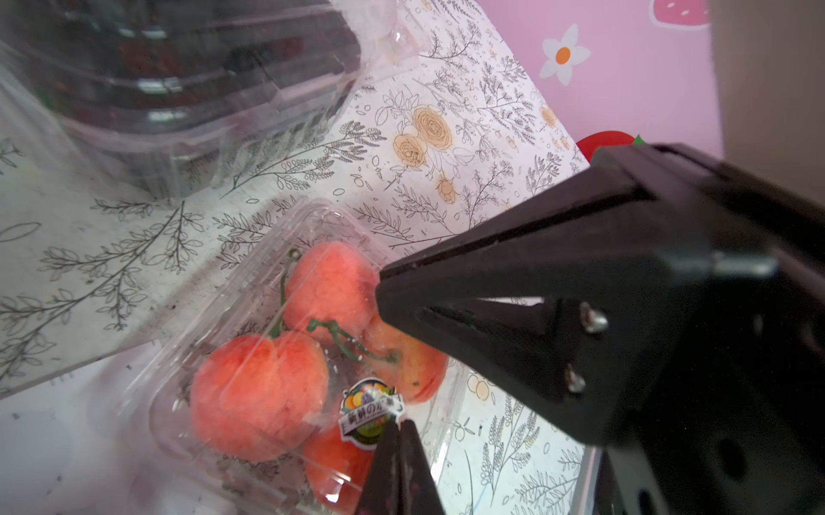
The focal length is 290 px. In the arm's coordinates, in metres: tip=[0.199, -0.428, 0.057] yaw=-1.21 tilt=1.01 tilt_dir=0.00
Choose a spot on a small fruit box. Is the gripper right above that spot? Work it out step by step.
Small fruit box: at (286, 357)
Where the gripper would land: (355, 425)
Error right in the image ≈ -0.038 m
Error up in the image ≈ 0.021 m
Image right, in the arm's axes = (cos(yaw), sin(yaw)) = (cos(-1.21), sin(-1.21)) = (0.353, -0.936)
Image up, in the arm's axes = (-sin(yaw), cos(yaw)) = (0.936, 0.353)
Move = error right × image right + error up × image up = -0.038 × (0.353, -0.936) + 0.021 × (0.936, 0.353) = (0.006, 0.043) m
Goal = tip + move = (0.199, -0.428) + (0.006, 0.043) = (0.205, -0.385) m
Distance to move = √(0.006² + 0.043²) = 0.043 m
Lined up (within 0.02 m)? 0.043 ≥ 0.02, so no
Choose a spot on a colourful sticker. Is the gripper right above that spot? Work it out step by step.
Colourful sticker: at (371, 413)
Where the gripper would land: (355, 425)
Error right in the image ≈ -0.012 m, after correcting for the viewing angle (in raw pixels, the point is right of the landing spot)
Error up in the image ≈ 0.005 m
Image right, in the arm's axes = (cos(yaw), sin(yaw)) = (cos(-1.21), sin(-1.21)) = (0.353, -0.936)
Image up, in the arm's axes = (-sin(yaw), cos(yaw)) = (0.936, 0.353)
Move = error right × image right + error up × image up = -0.012 × (0.353, -0.936) + 0.005 × (0.936, 0.353) = (0.000, 0.013) m
Goal = tip + move = (0.199, -0.428) + (0.000, 0.013) = (0.199, -0.415) m
Distance to move = √(0.000² + 0.013²) = 0.013 m
Lined up (within 0.02 m)? 0.013 < 0.02, so yes
